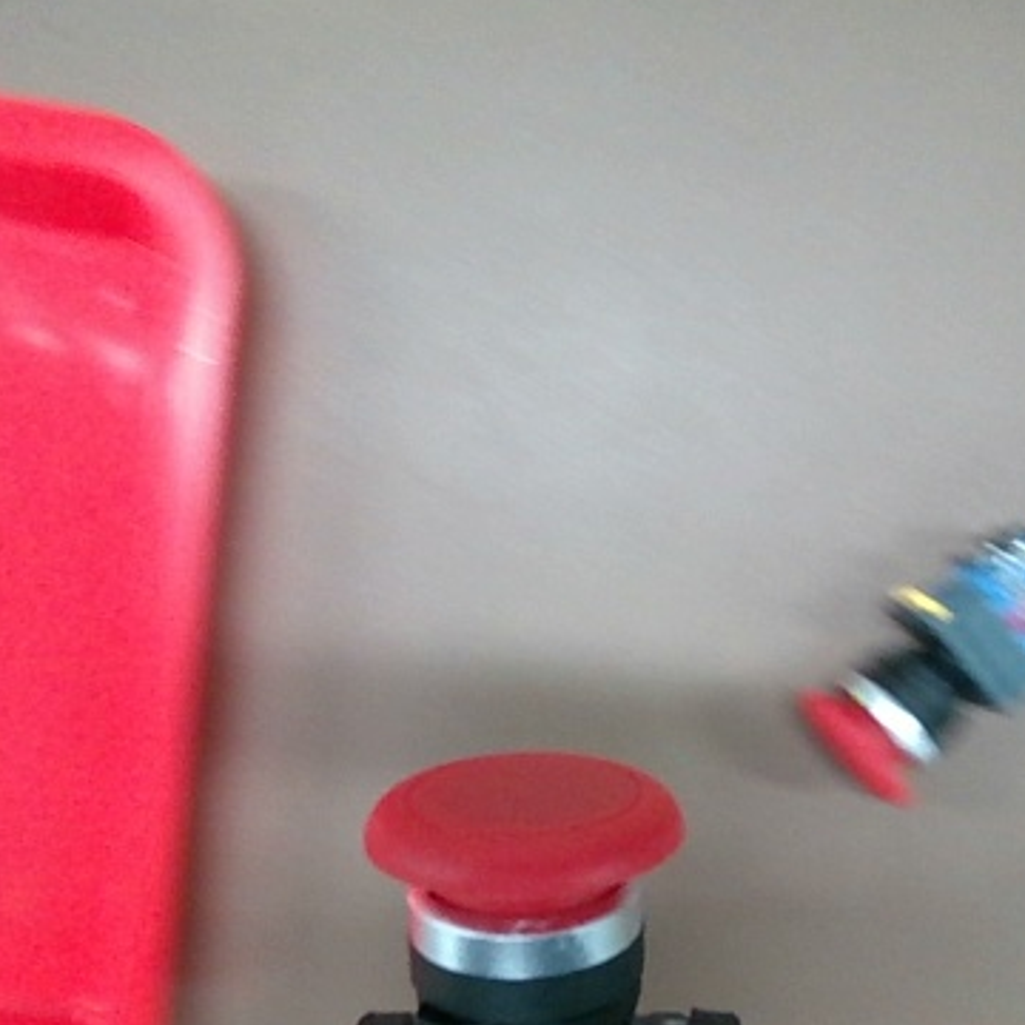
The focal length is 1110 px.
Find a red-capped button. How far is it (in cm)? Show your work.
Pixel: (528, 832)
Endpoints: (365, 835), (681, 835)
Span in pixels = 681 − 365 = 316 px
Actual span ≈ 3.8 cm
Distance from the camera = focal length × actual span / span in pixels = 1110 × 3.8 / 316 = 13.3 cm
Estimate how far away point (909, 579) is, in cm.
30.7
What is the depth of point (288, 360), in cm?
29.4
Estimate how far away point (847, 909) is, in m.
0.32
